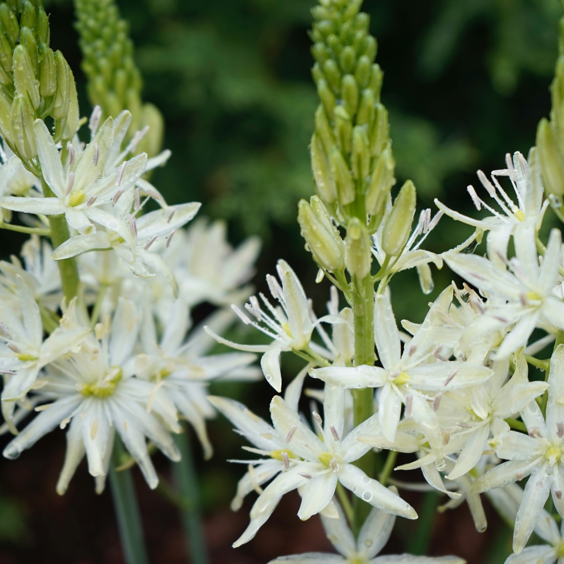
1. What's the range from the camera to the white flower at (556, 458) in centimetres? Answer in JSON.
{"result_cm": 28.3}
